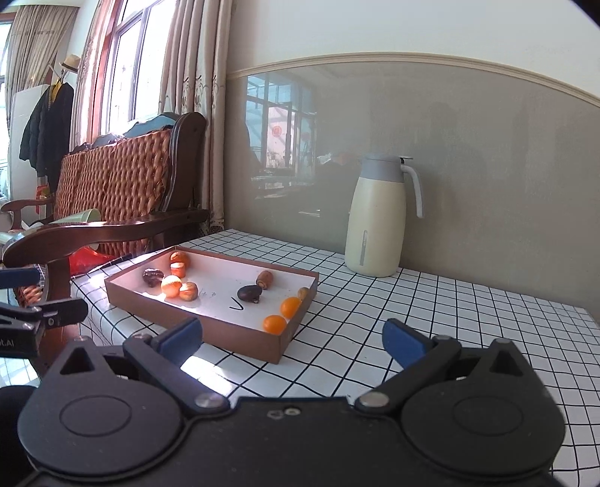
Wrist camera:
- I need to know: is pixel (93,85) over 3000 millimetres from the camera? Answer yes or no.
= No.
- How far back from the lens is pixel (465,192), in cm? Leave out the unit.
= 57.9
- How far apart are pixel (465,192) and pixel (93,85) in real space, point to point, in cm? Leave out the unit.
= 238.7
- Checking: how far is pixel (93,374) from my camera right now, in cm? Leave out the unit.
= 5.4
